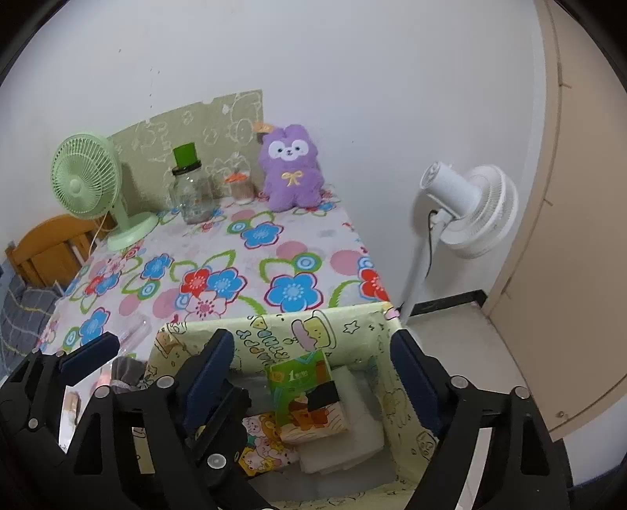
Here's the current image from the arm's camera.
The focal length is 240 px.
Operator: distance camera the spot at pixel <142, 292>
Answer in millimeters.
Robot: I'd estimate 348 mm.
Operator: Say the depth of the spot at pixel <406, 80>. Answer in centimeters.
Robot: Estimated at 46.6 cm.
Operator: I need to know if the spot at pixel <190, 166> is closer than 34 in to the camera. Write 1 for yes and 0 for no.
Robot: 1
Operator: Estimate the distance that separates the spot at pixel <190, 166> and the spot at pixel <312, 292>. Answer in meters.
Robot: I'd say 0.377 m.
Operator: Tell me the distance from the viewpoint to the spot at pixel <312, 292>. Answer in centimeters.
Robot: That's 33.2 cm.
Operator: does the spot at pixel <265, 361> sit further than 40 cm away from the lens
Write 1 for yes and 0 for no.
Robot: 0
